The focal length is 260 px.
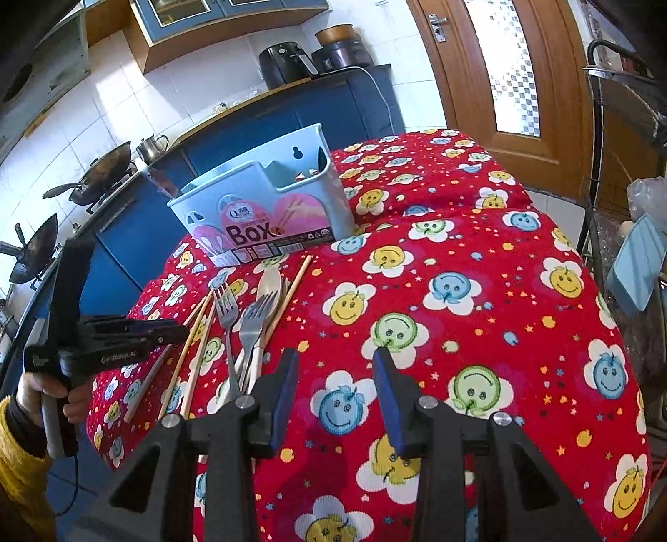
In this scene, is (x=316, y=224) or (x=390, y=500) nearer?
(x=390, y=500)

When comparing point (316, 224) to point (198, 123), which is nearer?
point (316, 224)

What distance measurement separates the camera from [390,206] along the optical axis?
27.1 cm

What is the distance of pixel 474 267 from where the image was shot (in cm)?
16.4

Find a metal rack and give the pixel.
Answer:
(597, 132)

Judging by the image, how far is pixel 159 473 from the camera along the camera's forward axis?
4.0 cm

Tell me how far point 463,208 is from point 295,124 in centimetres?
90.5

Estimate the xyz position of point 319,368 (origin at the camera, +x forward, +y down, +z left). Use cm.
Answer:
(15.5, 4.9, 0.9)

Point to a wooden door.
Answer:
(500, 71)

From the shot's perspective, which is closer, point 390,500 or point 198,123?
point 390,500

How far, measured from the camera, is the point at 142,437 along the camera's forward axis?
0.158 metres

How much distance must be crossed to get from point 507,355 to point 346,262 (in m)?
0.147

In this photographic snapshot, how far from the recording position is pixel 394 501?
0.086m

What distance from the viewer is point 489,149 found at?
1.080m

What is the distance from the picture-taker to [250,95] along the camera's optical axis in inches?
34.37

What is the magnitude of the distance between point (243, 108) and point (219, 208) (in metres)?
0.752

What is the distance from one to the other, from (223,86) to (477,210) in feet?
4.815

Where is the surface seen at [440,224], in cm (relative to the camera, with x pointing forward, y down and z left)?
(20.5, -5.7, -9.3)

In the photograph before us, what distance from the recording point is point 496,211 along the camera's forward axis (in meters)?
0.196
